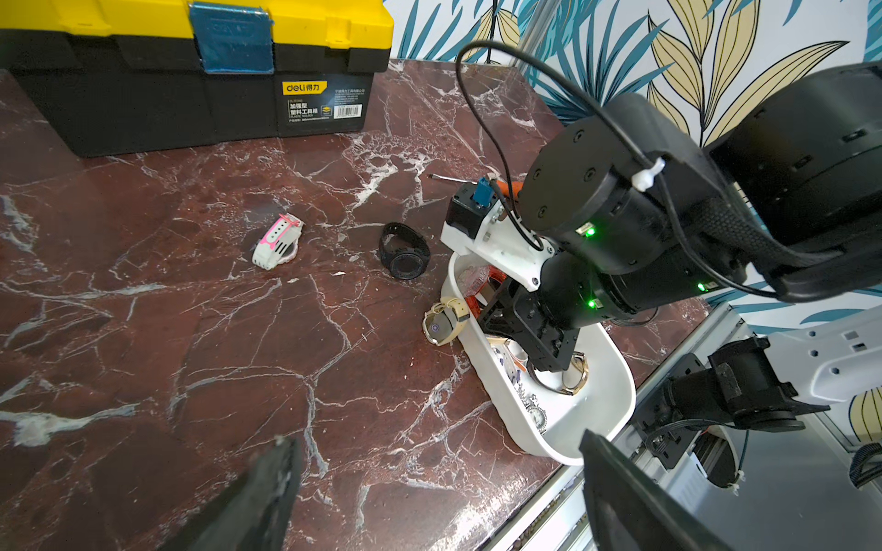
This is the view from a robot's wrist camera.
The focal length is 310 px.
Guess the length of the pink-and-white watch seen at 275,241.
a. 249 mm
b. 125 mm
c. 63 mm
c
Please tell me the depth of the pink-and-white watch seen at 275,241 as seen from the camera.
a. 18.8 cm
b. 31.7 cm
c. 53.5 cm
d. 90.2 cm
b
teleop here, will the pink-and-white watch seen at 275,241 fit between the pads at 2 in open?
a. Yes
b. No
a
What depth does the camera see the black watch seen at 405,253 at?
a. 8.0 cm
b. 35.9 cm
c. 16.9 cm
b
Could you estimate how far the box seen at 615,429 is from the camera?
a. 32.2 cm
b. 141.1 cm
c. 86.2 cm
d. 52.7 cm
a
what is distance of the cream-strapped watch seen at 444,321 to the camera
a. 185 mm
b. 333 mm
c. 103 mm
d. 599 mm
b
